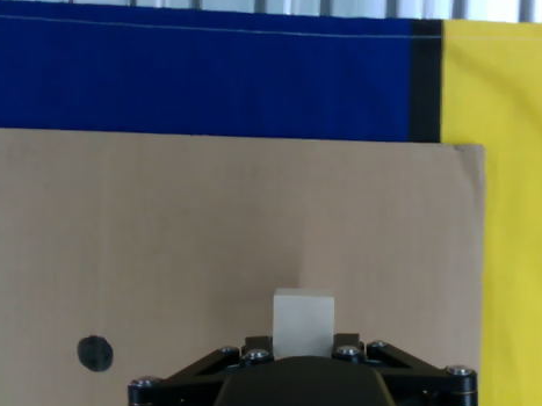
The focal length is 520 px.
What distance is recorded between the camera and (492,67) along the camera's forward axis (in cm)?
30.9

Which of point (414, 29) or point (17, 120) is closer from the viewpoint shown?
point (414, 29)

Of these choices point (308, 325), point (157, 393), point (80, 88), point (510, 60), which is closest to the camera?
point (157, 393)

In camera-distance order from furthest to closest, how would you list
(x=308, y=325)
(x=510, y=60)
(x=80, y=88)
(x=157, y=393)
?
(x=80, y=88) → (x=510, y=60) → (x=308, y=325) → (x=157, y=393)

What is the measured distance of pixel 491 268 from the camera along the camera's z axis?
0.306 meters

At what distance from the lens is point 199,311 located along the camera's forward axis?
0.320 meters

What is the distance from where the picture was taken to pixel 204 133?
324 mm

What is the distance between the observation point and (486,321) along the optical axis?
1.001 ft

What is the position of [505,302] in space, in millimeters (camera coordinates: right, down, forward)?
(140, 59, 305)

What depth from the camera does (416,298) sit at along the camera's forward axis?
308 mm

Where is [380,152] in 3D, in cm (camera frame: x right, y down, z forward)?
(6.6, -3.0, 31.2)

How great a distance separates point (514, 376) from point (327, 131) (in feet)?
0.607

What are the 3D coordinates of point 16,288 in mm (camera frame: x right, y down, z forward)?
(-154, 52, 330)

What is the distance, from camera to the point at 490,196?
1.007 ft

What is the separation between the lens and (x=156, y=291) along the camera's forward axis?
322 millimetres

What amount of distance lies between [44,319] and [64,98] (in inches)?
5.33

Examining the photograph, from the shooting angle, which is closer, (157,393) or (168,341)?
(157,393)

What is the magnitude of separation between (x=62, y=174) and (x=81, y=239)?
4.1 centimetres

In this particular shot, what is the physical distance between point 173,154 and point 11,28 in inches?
5.06

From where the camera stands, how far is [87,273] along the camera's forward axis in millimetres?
326

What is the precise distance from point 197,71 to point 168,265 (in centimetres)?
11.9

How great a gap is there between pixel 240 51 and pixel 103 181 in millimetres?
115
